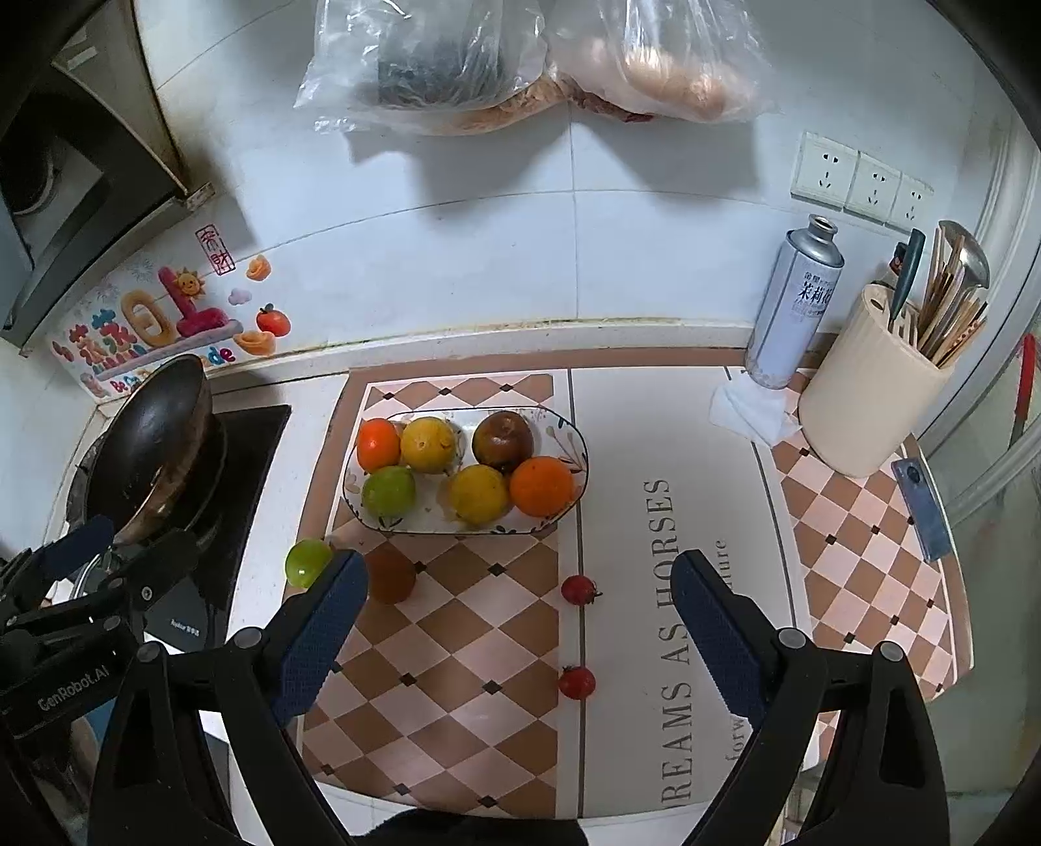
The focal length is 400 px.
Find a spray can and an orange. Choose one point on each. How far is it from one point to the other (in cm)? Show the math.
Spray can: at (807, 269), depth ≈ 32.7 cm
Orange: at (540, 486), depth ≈ 37.5 cm
Gap in the image plane ≈ 37.9 cm
Depth gap = 37.5 − 32.7 = 4.8 cm
Distance = √(gap in the image plane² + depth gap²) = √(37.9² + 4.8²) = 38.2 cm
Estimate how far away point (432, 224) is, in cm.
40.3
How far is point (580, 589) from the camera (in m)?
0.348
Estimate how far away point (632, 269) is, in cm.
44.9
